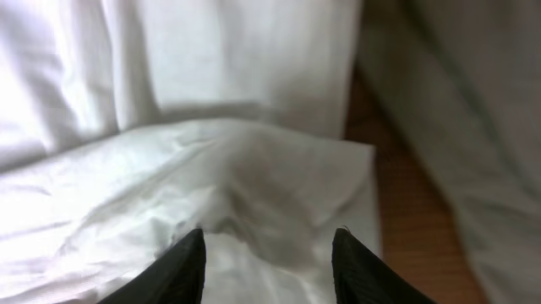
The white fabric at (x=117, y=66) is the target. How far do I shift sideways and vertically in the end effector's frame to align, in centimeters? Move the gripper 8.2 cm to the left and 5.2 cm up.
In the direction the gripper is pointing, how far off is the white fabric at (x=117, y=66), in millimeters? Approx. 80 mm.
